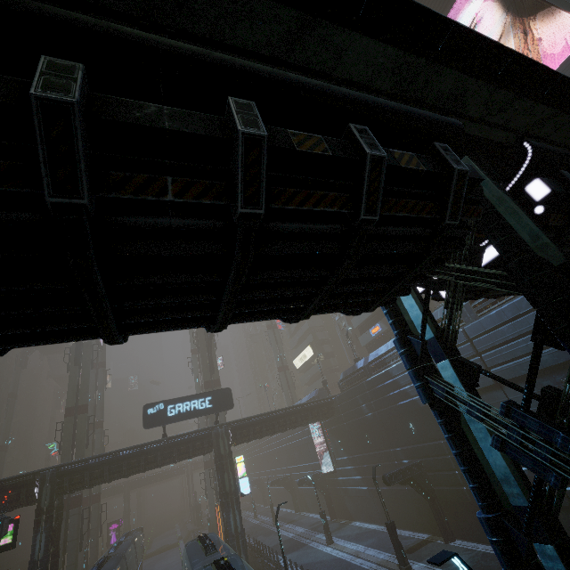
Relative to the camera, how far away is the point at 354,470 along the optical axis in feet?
98.7

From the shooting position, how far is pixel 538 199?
4809 mm

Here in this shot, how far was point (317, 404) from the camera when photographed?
32031mm

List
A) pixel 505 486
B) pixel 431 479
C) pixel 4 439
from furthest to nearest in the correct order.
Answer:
pixel 4 439 → pixel 431 479 → pixel 505 486

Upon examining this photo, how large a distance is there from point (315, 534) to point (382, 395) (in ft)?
58.8

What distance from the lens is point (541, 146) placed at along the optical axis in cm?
494

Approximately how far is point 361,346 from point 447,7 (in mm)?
42575

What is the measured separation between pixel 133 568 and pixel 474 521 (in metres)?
33.4

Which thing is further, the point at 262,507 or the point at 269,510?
the point at 262,507

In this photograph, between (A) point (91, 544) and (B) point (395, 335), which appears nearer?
(B) point (395, 335)

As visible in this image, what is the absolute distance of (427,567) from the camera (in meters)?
17.5

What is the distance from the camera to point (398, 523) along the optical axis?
81.8ft

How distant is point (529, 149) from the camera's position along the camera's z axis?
4.88 metres

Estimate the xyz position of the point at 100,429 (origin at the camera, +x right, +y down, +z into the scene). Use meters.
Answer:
(-26.73, 20.93, 41.22)

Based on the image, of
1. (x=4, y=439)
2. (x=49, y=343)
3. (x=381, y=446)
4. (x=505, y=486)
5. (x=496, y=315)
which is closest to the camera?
(x=49, y=343)

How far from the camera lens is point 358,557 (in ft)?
72.2

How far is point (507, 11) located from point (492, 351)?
163ft

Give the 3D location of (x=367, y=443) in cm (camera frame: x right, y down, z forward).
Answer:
(815, 1573, 2820)

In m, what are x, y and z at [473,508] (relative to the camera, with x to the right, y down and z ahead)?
(12.38, 14.67, 18.73)

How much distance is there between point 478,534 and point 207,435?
21.7 meters

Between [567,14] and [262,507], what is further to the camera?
[262,507]

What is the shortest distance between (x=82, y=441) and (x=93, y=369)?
15922mm

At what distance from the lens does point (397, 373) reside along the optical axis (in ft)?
78.2
